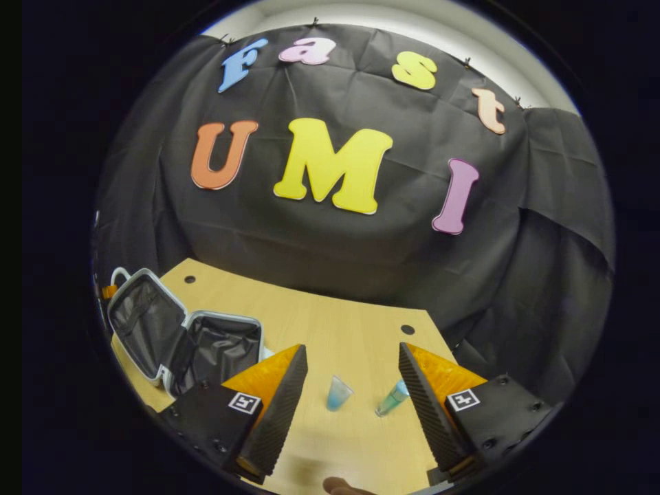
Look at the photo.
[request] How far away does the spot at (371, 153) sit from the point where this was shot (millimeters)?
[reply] Close to 647 mm.
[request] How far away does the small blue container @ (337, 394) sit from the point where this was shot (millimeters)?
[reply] Close to 308 mm.
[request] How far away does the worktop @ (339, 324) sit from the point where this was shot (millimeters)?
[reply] Close to 653 mm.
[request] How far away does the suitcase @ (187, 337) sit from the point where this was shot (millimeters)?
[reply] Close to 433 mm.
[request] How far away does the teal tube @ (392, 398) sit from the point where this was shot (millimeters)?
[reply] Close to 296 mm.
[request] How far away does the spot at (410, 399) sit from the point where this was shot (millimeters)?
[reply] Close to 373 mm.
